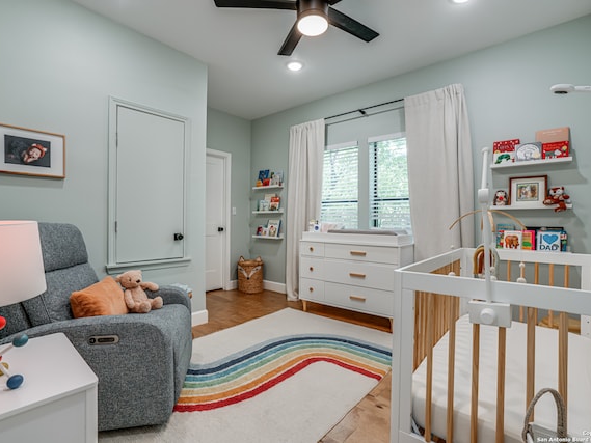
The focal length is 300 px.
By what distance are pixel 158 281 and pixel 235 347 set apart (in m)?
0.90

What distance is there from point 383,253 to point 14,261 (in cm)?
256

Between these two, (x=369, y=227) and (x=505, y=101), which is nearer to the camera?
(x=505, y=101)

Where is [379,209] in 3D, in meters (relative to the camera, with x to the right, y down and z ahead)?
(0.95, -0.14, 3.41)

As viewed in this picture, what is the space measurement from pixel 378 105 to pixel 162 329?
3037 millimetres

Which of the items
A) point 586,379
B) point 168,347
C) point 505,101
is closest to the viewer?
point 586,379

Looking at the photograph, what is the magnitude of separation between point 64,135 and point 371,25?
8.04 feet

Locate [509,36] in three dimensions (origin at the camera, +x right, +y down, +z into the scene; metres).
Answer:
(1.79, -1.54, 2.54)

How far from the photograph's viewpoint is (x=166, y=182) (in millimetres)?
2715

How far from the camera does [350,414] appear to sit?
1621mm

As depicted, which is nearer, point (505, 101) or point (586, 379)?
point (586, 379)

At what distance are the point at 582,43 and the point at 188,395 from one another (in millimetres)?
3678

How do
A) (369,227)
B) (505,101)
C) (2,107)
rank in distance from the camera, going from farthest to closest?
(369,227)
(505,101)
(2,107)

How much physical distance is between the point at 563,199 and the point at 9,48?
396 cm

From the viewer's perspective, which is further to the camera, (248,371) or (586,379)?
(248,371)

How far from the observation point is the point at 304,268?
3.41 meters

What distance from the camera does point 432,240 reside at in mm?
2913

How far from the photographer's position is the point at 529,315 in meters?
0.85

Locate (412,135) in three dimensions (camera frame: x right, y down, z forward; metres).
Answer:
(1.18, -0.86, 3.04)

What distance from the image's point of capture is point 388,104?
10.8 feet

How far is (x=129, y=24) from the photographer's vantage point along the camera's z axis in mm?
2441

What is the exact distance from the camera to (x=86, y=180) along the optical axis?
224 centimetres

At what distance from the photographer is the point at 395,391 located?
106 centimetres
